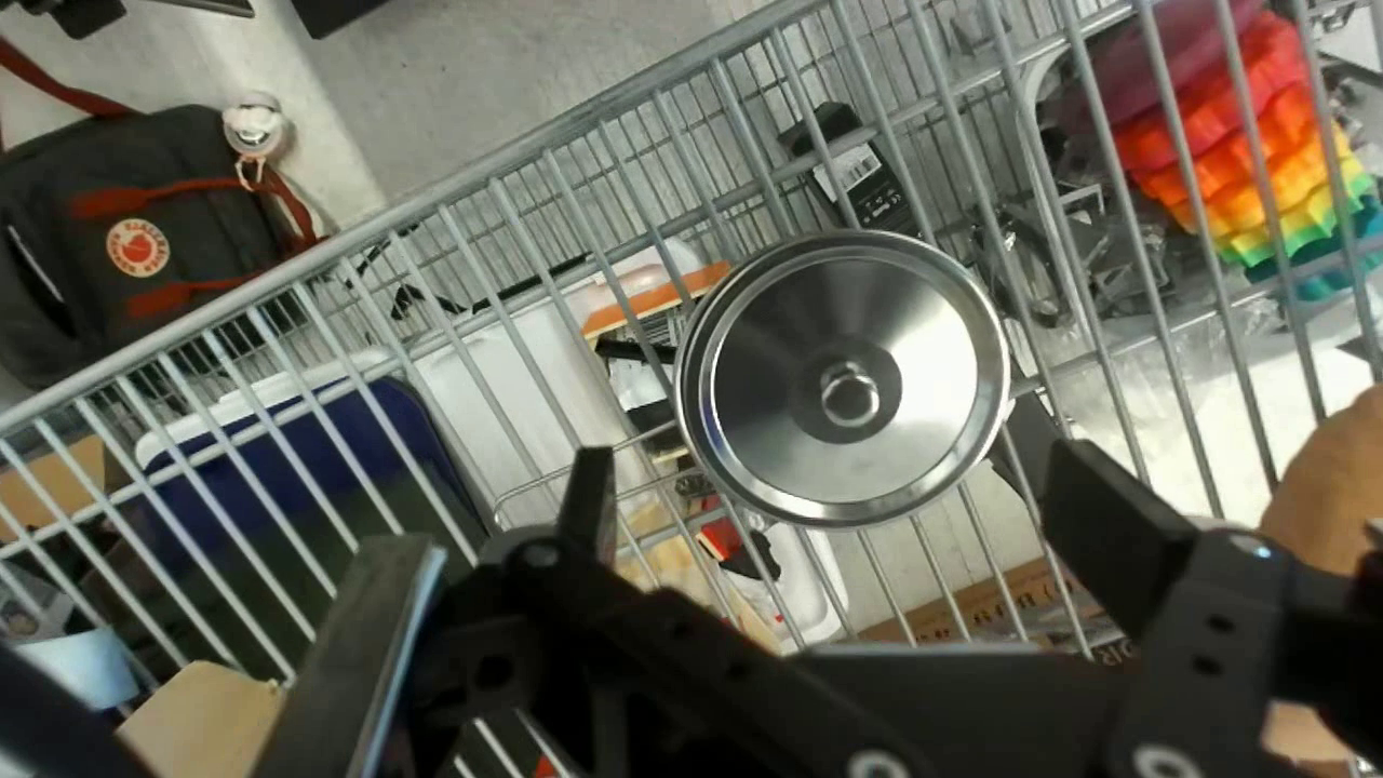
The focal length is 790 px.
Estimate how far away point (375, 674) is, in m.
0.090
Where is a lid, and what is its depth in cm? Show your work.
Location: (843, 358)
Edges: (679, 423), (1000, 336)
Apparent size = sqrt((1000 - 679)^2 + (423 - 336)^2) = 333 px
Physical size: about 10.4 cm
Distance from the camera = focal length * physical size / apparent size = 790 * 10.4 / 333 = 24.7 cm
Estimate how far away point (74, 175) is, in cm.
85.8
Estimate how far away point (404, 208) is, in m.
0.260
